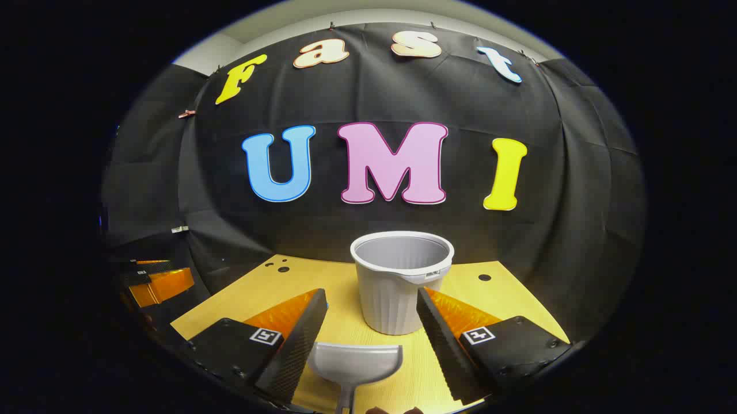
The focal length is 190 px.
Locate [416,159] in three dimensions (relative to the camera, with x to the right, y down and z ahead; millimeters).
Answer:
(150, -189, 557)

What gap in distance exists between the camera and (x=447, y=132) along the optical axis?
0.508m

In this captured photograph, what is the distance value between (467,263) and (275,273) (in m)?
0.803

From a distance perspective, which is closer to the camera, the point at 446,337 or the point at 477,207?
the point at 446,337

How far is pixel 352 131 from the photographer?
1.813 ft

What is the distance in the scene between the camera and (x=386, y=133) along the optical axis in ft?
1.777

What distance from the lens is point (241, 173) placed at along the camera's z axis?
67.1cm

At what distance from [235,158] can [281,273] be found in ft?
2.035

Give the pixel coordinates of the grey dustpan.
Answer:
[355,362]

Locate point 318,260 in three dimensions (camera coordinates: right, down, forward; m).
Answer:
(-0.231, 0.253, 0.792)

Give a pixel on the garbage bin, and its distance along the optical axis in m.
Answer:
(401, 282), 0.279 m

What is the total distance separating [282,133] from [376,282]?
0.652m

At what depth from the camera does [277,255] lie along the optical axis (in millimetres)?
847

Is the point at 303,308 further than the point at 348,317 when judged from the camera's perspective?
No

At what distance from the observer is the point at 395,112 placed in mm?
512

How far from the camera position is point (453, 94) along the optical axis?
0.456 m

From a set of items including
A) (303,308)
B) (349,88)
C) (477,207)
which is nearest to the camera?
(303,308)

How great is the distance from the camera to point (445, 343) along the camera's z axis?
0.221 ft

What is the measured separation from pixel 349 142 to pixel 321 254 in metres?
0.526
